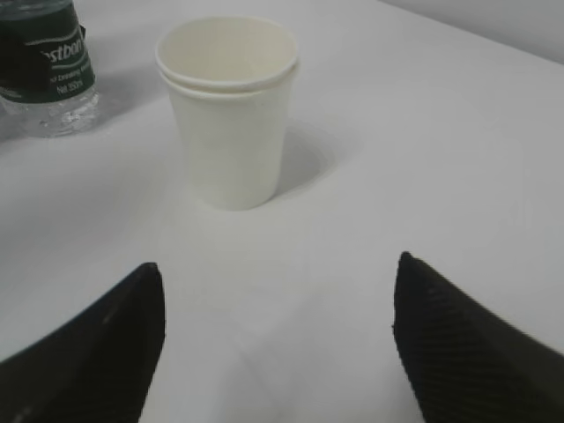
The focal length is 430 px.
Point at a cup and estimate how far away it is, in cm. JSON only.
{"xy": [226, 114], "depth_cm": 20.0}
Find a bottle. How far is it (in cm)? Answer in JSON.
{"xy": [48, 63], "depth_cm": 26.6}
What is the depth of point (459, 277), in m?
0.23
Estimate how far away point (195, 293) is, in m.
0.21
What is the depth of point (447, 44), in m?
0.45
